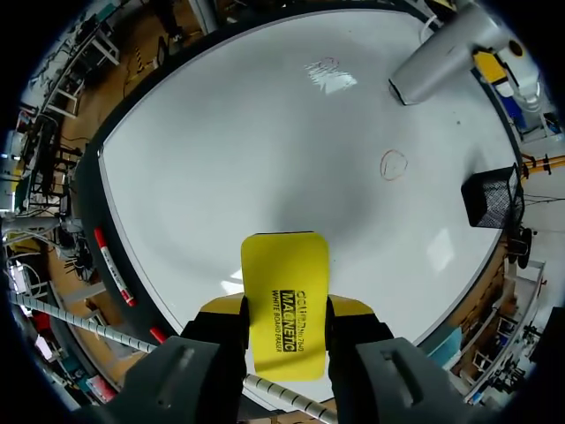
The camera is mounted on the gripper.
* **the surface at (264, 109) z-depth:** 19.1 cm
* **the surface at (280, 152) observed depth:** 19.1 cm
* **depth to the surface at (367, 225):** 19.1 cm
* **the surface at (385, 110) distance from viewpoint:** 19.0 cm
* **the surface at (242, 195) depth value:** 19.1 cm
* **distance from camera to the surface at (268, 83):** 19.1 cm
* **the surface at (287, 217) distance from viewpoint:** 19.1 cm
